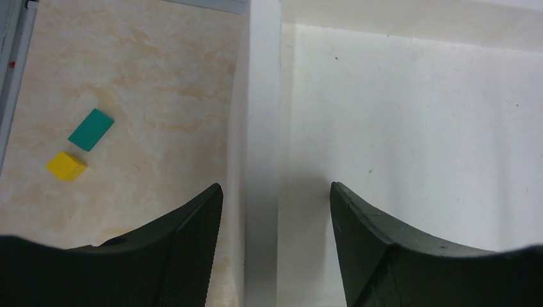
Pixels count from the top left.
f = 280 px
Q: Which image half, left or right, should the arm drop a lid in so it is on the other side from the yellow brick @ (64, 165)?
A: right
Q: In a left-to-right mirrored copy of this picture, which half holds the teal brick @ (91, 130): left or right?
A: right
